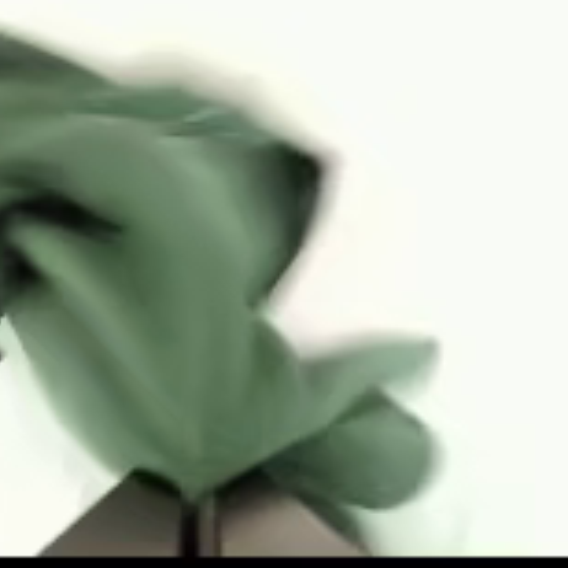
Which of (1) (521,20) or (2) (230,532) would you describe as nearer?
(2) (230,532)

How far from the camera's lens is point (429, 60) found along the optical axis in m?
0.410

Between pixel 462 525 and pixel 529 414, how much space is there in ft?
0.193

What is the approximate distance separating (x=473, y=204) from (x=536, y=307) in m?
0.054

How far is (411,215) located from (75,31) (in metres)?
0.239

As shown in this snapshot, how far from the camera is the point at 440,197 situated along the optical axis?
0.406 metres

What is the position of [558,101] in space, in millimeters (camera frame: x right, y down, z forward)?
(119, -80, 388)

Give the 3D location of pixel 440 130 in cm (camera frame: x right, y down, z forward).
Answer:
(7.3, -7.2, 40.7)

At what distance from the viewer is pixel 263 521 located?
0.143 meters

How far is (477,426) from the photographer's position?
0.395 metres

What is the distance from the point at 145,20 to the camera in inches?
18.76

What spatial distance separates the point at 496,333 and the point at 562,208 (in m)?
0.062

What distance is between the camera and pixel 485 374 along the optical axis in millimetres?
395

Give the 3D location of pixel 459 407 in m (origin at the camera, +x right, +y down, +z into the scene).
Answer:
(0.079, 0.057, 0.398)

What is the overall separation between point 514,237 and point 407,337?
0.066 meters

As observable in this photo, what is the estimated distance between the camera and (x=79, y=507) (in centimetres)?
48.1

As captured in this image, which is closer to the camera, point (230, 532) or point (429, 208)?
point (230, 532)

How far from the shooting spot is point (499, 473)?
39.0 centimetres

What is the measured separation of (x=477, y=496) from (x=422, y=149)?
0.162 metres

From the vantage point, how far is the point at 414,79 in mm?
413
